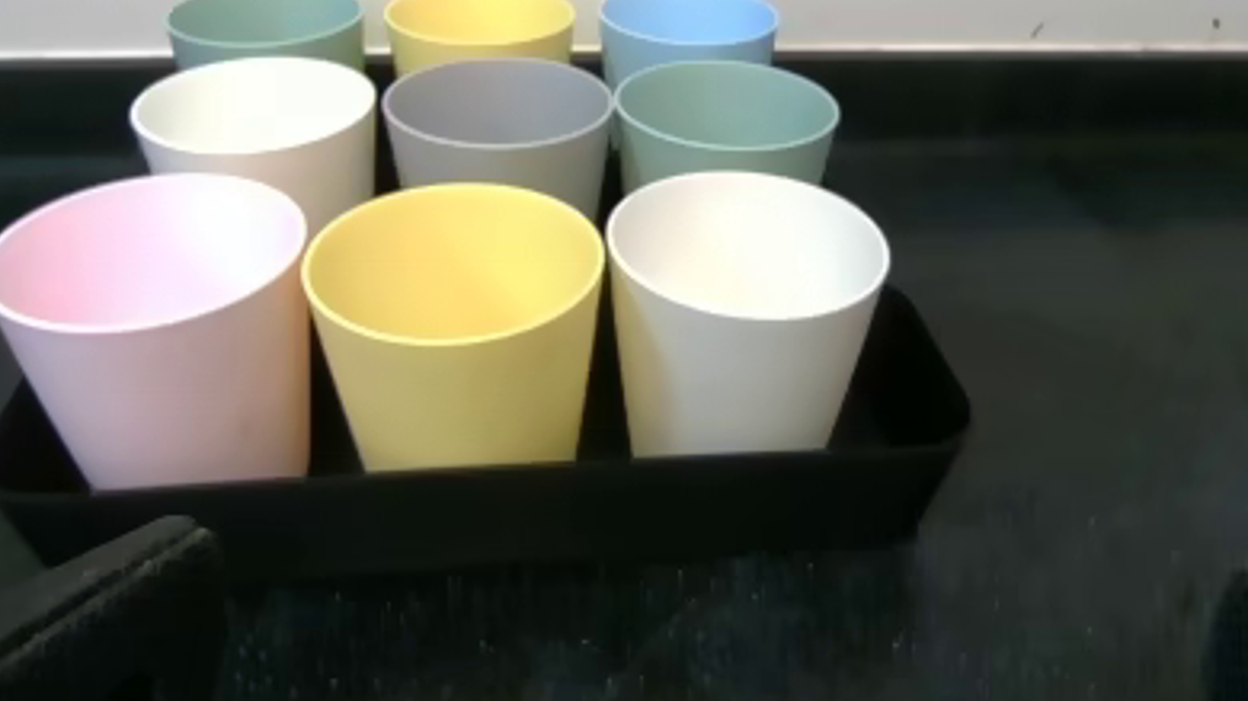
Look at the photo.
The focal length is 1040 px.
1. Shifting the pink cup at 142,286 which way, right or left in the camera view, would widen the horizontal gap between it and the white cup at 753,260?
left
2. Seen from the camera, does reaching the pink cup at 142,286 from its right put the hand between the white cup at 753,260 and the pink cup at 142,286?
yes
